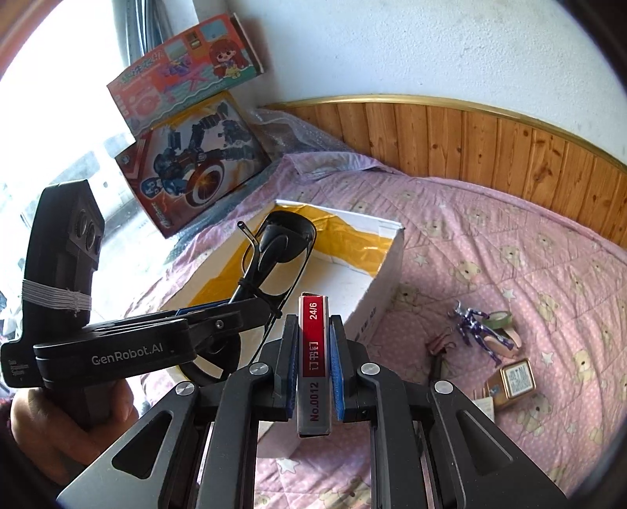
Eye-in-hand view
[request] I'm trying to tell which is farther from the camera, the point at (160, 349) or the point at (398, 221).
A) the point at (398, 221) B) the point at (160, 349)
[reply] A)
[request] I'm trying to tell which is farther from the camera, the point at (287, 392) or the point at (489, 316).
A) the point at (489, 316) B) the point at (287, 392)
[reply] A)
[request] I'm trying to tell which is farther from the camera, the point at (109, 186) or the point at (415, 186).
A) the point at (415, 186) B) the point at (109, 186)
[reply] B)
[request] What is the Euclidean distance between the point at (287, 392) and the point at (109, 186)?
A) 493.5 cm B) 307.4 cm C) 792.4 cm D) 191.4 cm
[reply] A)
[request] Let me know the depth of the point at (134, 151).
A) 28.7 cm B) 53.2 cm C) 98.8 cm
[reply] B)
[request] Please give distance of the point at (398, 221) from the point at (160, 349).
A) 32.1 cm B) 48.5 cm
[reply] B)
